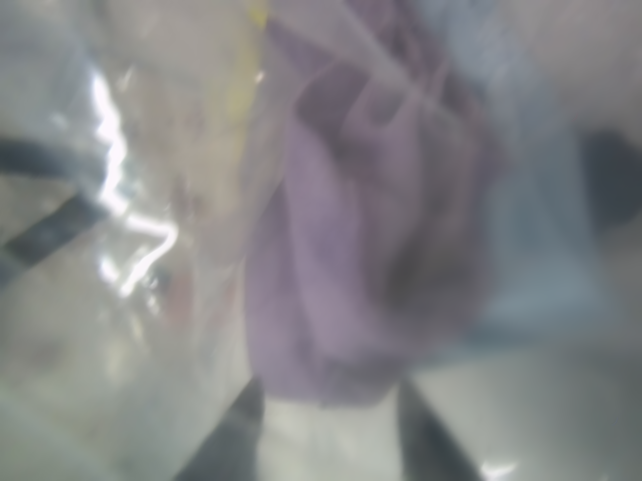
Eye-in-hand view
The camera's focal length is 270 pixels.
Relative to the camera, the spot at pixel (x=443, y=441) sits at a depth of 6.6cm.
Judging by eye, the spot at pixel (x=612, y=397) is 9.6cm from the camera.
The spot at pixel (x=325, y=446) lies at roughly 21.8cm from the camera.
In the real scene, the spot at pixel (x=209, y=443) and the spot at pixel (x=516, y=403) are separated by 12.7cm, point to point.
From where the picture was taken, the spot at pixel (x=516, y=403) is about 11.9cm away.
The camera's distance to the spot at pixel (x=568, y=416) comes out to 10.5cm.
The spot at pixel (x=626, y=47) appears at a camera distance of 10.8cm.
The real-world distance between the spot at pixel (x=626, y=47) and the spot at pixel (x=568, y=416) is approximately 14.1cm.
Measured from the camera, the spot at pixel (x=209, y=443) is 7.0cm away.
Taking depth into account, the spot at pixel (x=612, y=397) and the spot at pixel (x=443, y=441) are 8.1cm apart.
